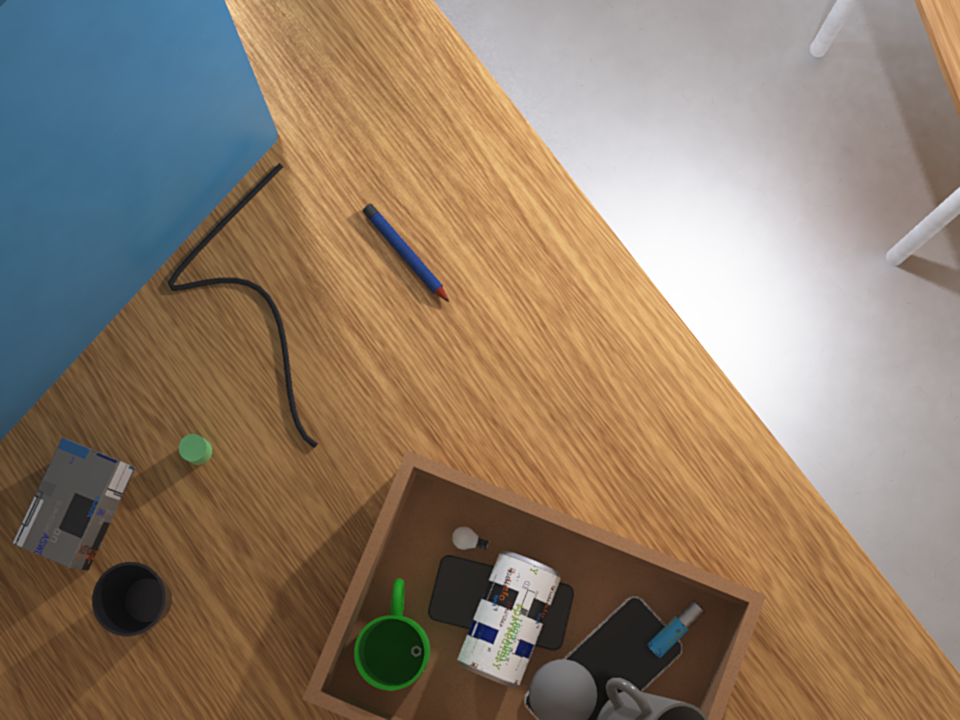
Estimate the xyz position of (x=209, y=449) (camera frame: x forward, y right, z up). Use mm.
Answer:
(1400, -281, -93)

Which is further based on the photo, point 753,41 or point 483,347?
point 753,41

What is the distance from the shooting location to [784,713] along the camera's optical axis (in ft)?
4.480

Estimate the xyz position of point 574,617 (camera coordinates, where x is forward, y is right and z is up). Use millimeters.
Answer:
(1380, 97, -264)

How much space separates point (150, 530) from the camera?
1398 millimetres

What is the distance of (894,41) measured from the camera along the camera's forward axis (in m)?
2.288

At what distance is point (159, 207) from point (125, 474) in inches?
10.88

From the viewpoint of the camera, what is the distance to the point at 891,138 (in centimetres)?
225.5

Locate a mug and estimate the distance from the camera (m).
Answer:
(392,647), 1.370 m

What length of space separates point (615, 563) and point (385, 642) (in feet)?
0.817

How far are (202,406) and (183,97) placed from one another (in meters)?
0.354

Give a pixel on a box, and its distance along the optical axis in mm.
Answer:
(74, 505), 1334 mm

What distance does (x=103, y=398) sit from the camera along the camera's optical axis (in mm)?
1425

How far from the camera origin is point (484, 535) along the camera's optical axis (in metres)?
1.396

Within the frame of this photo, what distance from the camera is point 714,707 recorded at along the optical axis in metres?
1.293

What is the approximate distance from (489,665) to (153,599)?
0.355 m

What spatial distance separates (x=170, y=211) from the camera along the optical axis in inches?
53.97

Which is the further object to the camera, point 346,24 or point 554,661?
point 346,24
